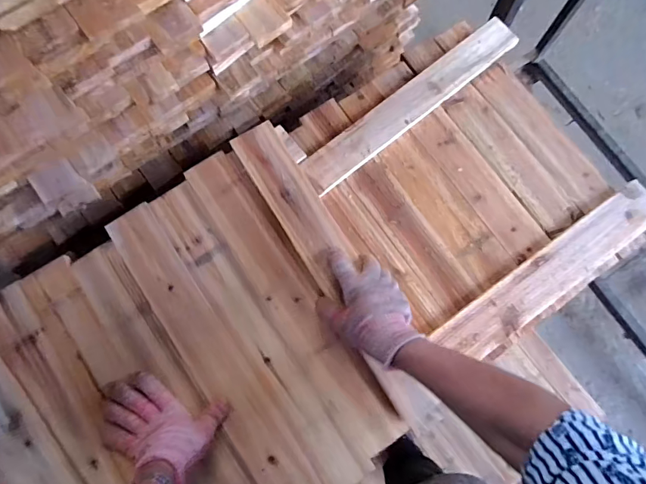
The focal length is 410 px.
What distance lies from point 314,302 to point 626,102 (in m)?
2.05

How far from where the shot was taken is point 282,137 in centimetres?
67.5

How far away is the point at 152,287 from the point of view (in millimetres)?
616

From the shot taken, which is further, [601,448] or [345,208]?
[345,208]

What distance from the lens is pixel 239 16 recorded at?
592 mm

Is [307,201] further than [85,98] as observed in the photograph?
Yes

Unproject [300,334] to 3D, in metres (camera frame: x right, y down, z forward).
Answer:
(-0.034, 0.137, 0.600)

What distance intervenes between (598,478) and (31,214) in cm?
77.9

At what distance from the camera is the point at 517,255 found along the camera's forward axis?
66.0 cm

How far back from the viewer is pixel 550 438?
35.1cm

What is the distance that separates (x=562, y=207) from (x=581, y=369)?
1285 millimetres

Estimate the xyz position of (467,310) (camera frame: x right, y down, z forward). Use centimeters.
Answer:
(22.3, 10.5, 62.9)

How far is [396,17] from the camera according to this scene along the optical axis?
87.4 cm

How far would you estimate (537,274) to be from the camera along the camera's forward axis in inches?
25.16

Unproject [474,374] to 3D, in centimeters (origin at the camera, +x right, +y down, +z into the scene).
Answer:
(16.3, 14.3, 43.8)

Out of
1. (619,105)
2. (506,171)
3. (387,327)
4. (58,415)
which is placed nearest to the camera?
(387,327)

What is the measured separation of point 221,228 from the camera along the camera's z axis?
24.77 inches

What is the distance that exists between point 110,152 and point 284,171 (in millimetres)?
270

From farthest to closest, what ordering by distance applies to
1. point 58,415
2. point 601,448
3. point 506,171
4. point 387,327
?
1. point 506,171
2. point 58,415
3. point 387,327
4. point 601,448

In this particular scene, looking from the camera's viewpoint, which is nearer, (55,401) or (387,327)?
(387,327)

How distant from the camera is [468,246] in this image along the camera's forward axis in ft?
2.19

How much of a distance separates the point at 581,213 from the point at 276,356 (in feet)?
1.80

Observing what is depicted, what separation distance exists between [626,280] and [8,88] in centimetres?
190.8
